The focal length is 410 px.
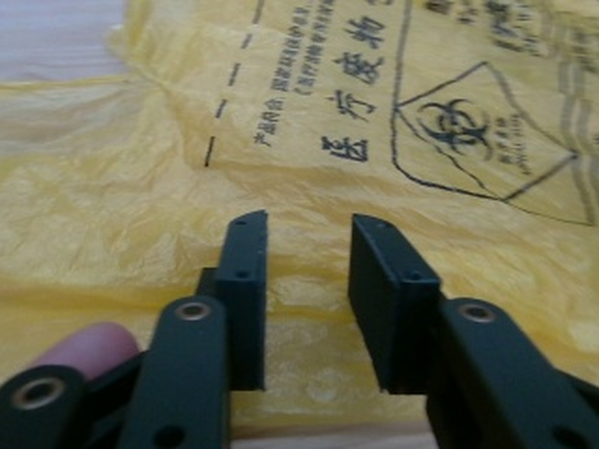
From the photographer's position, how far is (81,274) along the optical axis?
0.089 meters

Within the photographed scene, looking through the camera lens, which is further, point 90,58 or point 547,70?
point 547,70

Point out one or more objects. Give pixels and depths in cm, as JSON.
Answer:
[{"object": "bag", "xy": [438, 120], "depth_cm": 15.0}]

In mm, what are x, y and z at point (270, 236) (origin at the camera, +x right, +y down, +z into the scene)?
(-7, 3, 101)

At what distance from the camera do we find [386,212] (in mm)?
116

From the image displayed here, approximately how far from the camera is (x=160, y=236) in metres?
0.095

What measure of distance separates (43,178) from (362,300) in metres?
0.084

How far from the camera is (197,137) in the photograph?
114mm

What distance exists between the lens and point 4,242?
9.0 centimetres

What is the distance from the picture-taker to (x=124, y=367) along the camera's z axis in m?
0.062

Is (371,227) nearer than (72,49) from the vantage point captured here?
Yes

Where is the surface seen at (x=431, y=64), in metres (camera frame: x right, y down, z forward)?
(0.052, -0.063, 0.163)

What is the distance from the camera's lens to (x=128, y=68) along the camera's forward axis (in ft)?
0.458

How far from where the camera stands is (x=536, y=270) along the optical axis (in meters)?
0.111

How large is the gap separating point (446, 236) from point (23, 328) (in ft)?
0.351

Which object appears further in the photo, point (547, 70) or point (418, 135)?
point (547, 70)

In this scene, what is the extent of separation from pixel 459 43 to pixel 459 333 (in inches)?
5.84
